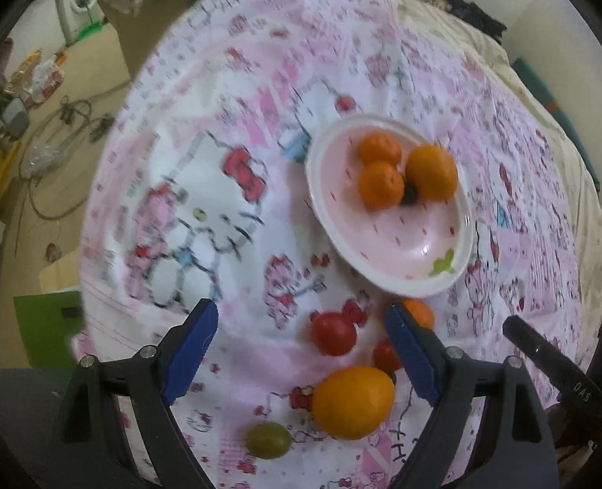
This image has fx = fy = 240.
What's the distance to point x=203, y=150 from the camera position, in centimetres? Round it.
The camera is 17 cm from point x=203, y=150.

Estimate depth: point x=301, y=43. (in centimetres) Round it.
The camera is 24 cm from point x=301, y=43.

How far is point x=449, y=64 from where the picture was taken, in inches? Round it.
15 in, roughly.

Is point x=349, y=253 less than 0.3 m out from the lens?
Yes.

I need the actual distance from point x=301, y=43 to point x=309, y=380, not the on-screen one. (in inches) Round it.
Roughly 15 in in a straight line.

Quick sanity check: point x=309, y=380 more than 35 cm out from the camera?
No.

